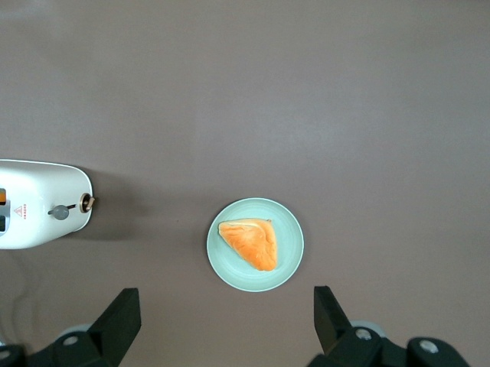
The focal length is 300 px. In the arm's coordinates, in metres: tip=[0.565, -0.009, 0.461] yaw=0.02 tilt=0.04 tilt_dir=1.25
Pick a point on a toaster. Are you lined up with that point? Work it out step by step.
Toaster: pixel (47, 198)
Where the gripper would land: (241, 190)
Error right in the picture ≈ -0.306 m
Error up in the picture ≈ 0.011 m, ignoring height (the point only appears below the landing spot because of the viewpoint)
Picture right, in the arm's axes = (cos(yaw), sin(yaw)) = (cos(0.02), sin(0.02)) = (1.000, 0.020)
Picture up, in the arm's axes = (-sin(yaw), cos(yaw)) = (-0.020, 1.000)
Move = error right × picture right + error up × picture up = -0.306 × (1.000, 0.020) + 0.011 × (-0.020, 1.000) = (-0.306, 0.005) m
Target = tip + move = (0.565, -0.009) + (-0.306, 0.005) = (0.259, -0.004) m
Distance to move = √((-0.306)² + 0.005²) = 0.306 m
Lined up (within 0.02 m)? 0.306 ≥ 0.02, so no
